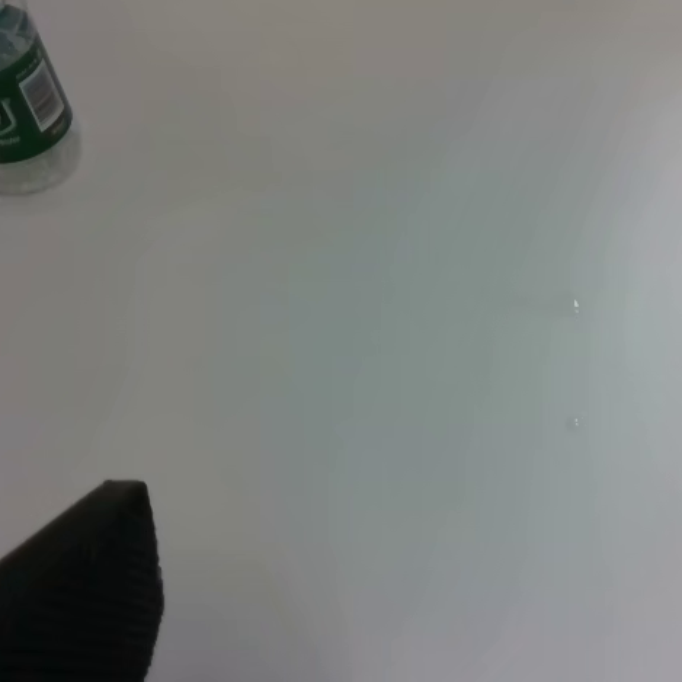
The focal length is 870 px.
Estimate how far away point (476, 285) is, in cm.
43.8
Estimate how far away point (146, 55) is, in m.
0.528
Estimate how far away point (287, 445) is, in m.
0.384
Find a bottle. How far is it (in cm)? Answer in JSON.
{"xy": [31, 140], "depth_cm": 43.8}
